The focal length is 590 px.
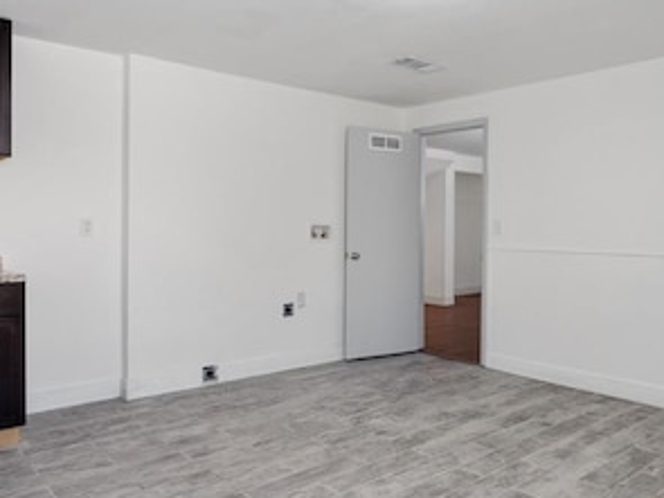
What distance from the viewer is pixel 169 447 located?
3568mm

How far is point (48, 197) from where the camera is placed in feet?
13.9

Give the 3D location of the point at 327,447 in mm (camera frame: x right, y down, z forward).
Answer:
(-5, 1126, 3493)

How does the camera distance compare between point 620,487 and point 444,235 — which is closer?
point 620,487

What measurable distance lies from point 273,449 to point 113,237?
6.78 feet

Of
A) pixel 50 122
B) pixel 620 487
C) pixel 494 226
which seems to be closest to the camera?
pixel 620 487

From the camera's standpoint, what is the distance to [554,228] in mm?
4785

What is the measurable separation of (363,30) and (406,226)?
2632 millimetres

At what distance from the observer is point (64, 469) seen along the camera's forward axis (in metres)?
3.30

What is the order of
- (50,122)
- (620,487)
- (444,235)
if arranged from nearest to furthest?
(620,487), (50,122), (444,235)

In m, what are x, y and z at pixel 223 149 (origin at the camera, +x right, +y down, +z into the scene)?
(-0.87, -0.84, 4.93)

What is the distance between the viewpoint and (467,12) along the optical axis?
326 centimetres

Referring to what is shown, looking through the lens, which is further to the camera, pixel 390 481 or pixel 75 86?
pixel 75 86

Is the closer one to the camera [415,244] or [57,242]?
[57,242]

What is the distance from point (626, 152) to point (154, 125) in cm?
360

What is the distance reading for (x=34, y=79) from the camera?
413cm

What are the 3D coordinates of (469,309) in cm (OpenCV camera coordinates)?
(214, 90, 895)

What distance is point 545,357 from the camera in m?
4.87

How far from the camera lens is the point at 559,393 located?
4.51m

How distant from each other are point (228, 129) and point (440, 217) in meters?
5.35

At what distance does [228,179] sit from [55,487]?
2.62m

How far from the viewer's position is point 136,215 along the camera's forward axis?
4522 millimetres

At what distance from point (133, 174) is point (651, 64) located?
154 inches
